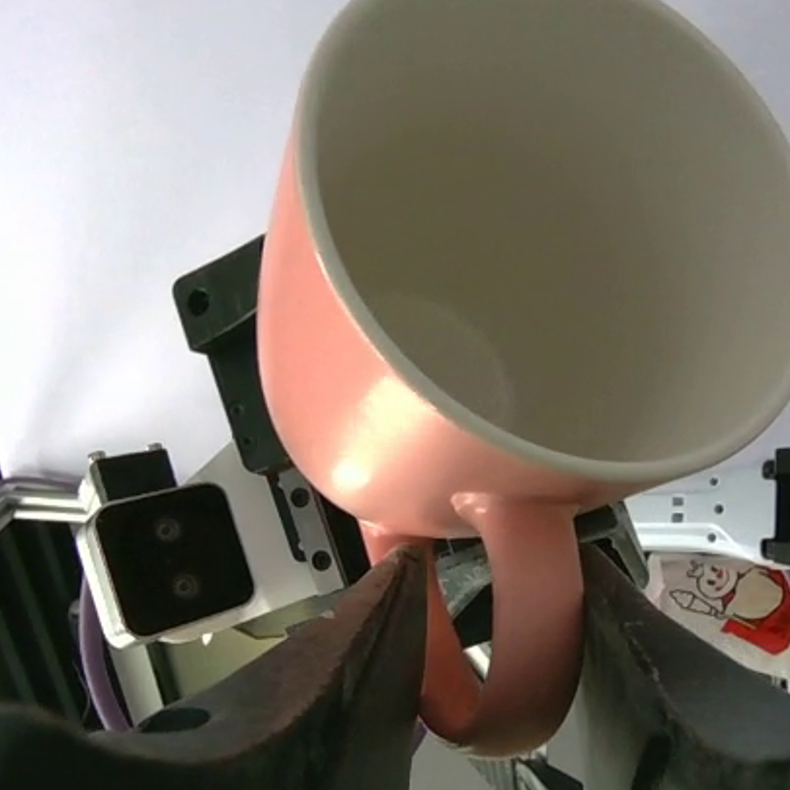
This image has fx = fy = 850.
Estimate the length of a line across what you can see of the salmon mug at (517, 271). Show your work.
Actual size ≈ 9.7 cm
Endpoints: (350, 510), (691, 25)
Size in pixels = sqrt((691 - 350)^2 + (510 - 25)^2) = 593 px
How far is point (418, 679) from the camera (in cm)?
12.5
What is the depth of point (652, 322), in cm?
15.9
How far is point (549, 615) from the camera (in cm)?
11.9
